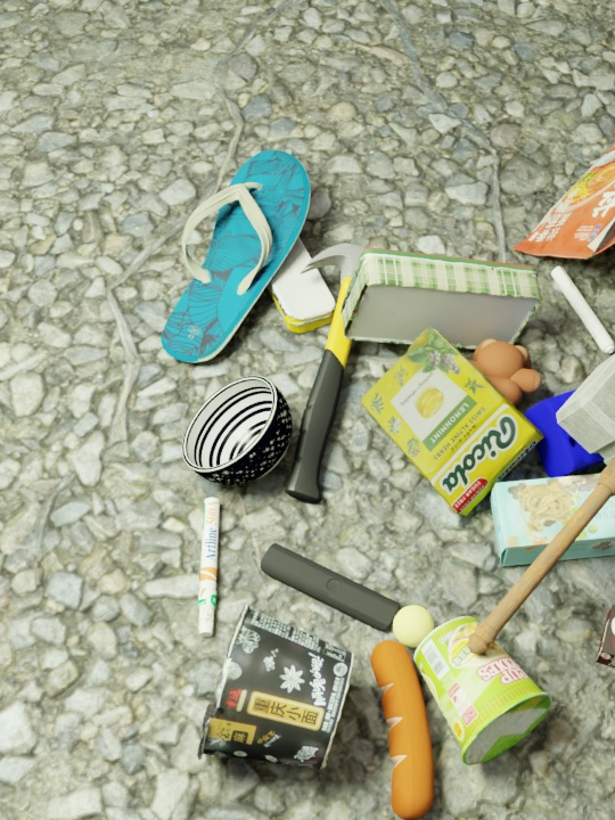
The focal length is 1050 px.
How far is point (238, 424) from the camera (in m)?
1.060
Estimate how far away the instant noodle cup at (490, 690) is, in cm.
96.7
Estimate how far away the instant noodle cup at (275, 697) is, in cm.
93.3
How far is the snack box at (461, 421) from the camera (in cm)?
111.5
